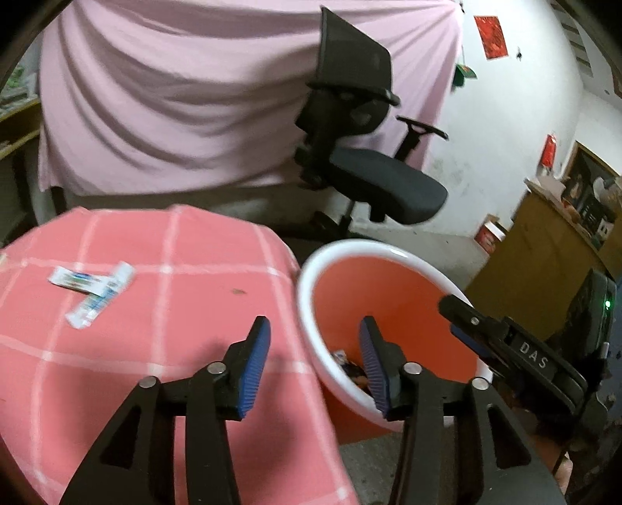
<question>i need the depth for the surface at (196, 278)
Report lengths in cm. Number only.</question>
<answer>20.9</answer>
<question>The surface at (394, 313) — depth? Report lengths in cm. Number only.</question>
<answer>39.4</answer>
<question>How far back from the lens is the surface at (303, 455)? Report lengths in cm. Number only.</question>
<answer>12.1</answer>
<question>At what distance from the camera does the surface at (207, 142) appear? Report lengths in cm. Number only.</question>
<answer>75.5</answer>
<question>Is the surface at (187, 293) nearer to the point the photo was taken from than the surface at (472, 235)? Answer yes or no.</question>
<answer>yes</answer>
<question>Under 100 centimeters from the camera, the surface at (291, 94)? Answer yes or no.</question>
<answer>yes</answer>
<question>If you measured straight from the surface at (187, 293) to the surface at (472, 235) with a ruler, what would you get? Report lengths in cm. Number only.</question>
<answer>242.9</answer>
